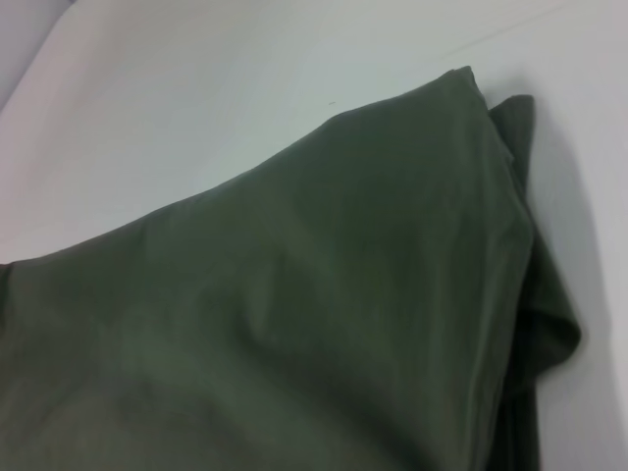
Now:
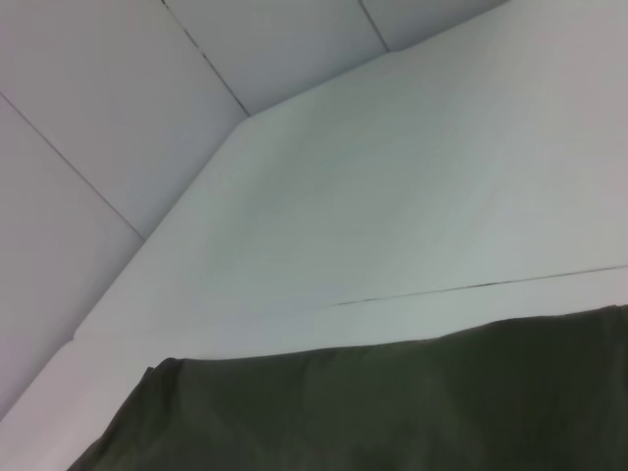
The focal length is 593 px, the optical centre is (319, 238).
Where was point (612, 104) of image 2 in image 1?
out of view
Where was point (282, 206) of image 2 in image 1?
[113, 87]
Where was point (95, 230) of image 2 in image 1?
out of view
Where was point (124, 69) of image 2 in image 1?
out of view
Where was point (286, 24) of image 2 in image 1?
out of view
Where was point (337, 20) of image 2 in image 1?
out of view
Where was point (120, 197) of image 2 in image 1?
out of view
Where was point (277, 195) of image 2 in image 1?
[107, 77]
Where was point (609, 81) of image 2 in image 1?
out of view
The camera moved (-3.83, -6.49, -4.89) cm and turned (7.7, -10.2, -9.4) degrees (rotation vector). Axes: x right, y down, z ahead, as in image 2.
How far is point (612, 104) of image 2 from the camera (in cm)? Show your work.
In image 1: out of view, so can't triangulate
Depth: about 54.6 cm
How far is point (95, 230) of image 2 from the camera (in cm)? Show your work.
In image 1: out of view, so can't triangulate
Depth: about 102.1 cm
